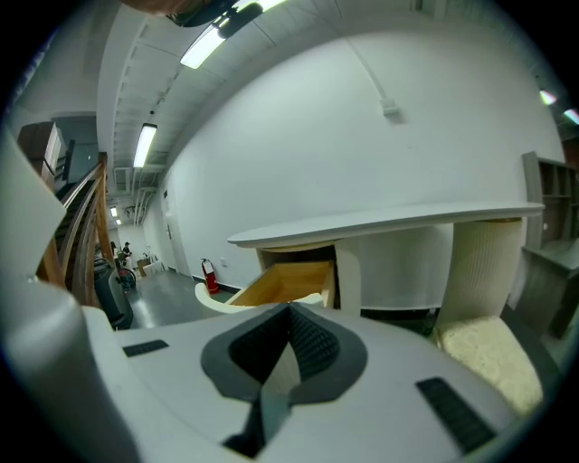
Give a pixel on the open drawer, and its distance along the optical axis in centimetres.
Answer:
284,280, 45.9 centimeters
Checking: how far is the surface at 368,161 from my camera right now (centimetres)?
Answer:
65.0
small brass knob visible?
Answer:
no
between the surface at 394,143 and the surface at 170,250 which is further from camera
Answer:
surface at 170,250
